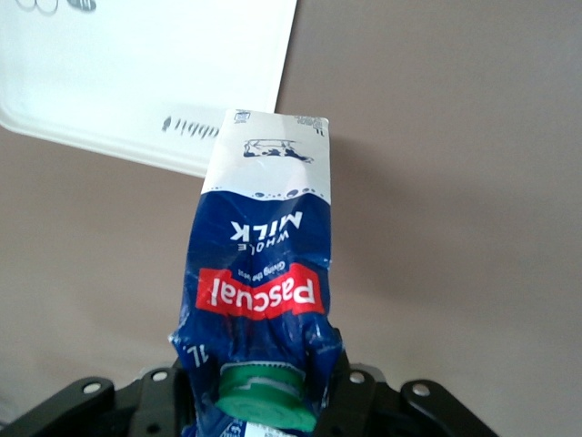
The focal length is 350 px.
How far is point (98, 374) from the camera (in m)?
0.556
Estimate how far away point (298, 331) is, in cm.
12.0
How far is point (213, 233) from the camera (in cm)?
15.5
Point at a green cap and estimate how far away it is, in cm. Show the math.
Position in the image: (259, 393)
Endpoints: (219, 389), (302, 400)
Span in pixels = √((302 − 219)² + (400 − 389)²) = 84 px
Actual span ≈ 2.8 cm
Depth = focal length × actual span / span in pixels = 350 × 2.8 / 84 = 11.7 cm
